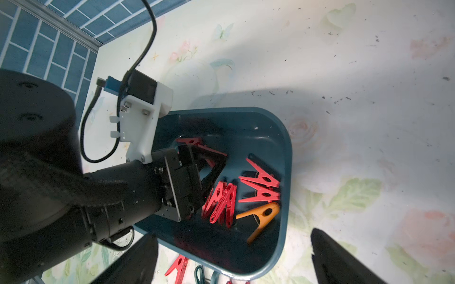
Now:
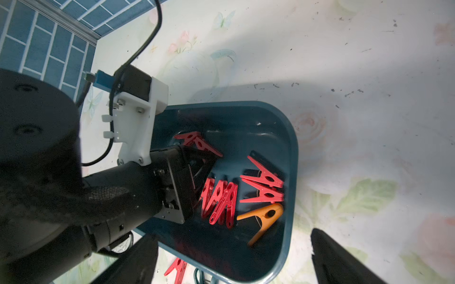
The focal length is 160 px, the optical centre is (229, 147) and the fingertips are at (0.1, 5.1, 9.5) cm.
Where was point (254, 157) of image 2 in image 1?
[252, 159]
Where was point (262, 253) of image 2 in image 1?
[260, 249]
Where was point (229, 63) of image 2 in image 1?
[228, 72]
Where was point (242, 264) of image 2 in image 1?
[241, 258]
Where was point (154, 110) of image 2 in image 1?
[158, 112]
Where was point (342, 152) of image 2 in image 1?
[332, 154]
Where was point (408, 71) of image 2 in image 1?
[389, 81]
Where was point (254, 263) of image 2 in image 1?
[252, 258]
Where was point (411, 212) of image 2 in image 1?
[395, 208]
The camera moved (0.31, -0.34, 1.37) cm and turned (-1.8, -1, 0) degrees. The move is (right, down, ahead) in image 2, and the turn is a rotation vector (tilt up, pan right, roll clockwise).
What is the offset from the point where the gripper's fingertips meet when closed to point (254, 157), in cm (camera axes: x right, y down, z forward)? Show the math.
Match in image 1: (252, 159)
Lens distortion: small
Without the rotation = (252, 159) rotated by (1.8, 1, 0) degrees = (255, 154)
Shift in y = 154 − 157 = -3 px, too small to triangulate
Depth by eye ≈ 22.1 cm
Right of the camera = (x − centre x) × depth ÷ focal length = (254 − 229) × 22.1 ÷ 160 = 3.5 cm
Down from the camera = (y − centre y) × depth ÷ focal length = (157 − 147) × 22.1 ÷ 160 = 1.4 cm
Offset = (right, down, depth) − fingertips = (3.5, 1.4, 22.1) − (0.1, 5.1, 9.5) = (3.4, -3.7, 12.6) cm
Is that point where the fingertips would close? no
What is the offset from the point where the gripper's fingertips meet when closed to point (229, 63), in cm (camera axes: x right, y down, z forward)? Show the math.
Match in image 1: (228, 72)
Lens distortion: small
Without the rotation = (228, 72) rotated by (1.8, 1, 0) degrees = (231, 66)
Shift in y = 66 − 63 = 3 px, too small to triangulate
Depth by eye ≈ 27.3 cm
Right of the camera ≈ 0.0 cm
Down from the camera ≈ -13.3 cm
Offset = (right, down, depth) − fingertips = (0.0, -13.3, 27.3) − (0.1, 5.1, 9.5) = (-0.1, -18.4, 17.8) cm
Is that point where the fingertips would close? no
